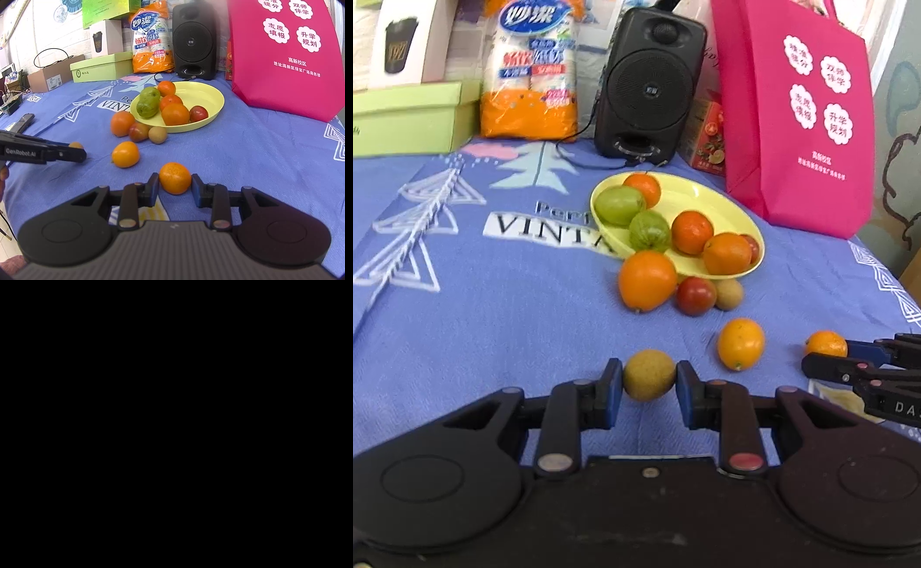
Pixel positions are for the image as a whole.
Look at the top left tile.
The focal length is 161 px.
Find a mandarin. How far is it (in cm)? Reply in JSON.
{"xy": [175, 178], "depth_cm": 12.7}
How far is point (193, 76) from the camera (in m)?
0.422
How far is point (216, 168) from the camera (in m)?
0.189
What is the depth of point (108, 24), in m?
0.452
